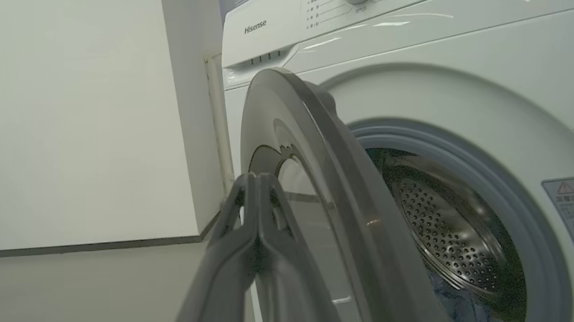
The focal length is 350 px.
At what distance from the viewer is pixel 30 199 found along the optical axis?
165.8 centimetres

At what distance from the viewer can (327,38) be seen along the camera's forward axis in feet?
1.302

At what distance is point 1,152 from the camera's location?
1609 millimetres

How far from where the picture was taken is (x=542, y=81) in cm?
26.2

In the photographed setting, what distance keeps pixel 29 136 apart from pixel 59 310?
89.8 cm

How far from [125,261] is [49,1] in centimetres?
126.2

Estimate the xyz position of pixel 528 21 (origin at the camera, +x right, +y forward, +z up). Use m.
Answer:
(0.175, 0.259, 0.101)

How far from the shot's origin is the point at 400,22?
0.330 m

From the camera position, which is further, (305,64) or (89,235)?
(89,235)

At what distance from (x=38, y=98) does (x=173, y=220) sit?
89.3 centimetres

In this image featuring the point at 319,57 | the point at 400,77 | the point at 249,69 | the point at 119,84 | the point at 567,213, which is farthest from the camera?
the point at 119,84

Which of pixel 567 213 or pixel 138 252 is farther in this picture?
pixel 138 252

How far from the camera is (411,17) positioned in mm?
322

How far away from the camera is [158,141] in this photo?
1.591 meters

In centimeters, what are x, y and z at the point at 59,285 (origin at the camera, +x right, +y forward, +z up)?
(-92.3, 136.7, -51.5)

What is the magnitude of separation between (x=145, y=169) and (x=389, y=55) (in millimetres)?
1498

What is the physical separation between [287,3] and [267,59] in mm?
80

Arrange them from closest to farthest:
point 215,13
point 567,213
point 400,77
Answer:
point 567,213, point 400,77, point 215,13

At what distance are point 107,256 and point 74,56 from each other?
962 millimetres

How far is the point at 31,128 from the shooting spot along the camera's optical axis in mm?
1580

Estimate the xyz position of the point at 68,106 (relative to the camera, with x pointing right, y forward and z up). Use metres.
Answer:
(-1.043, 1.554, 0.252)

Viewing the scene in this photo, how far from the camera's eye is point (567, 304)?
0.985 feet

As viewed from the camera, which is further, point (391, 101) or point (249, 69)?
point (249, 69)
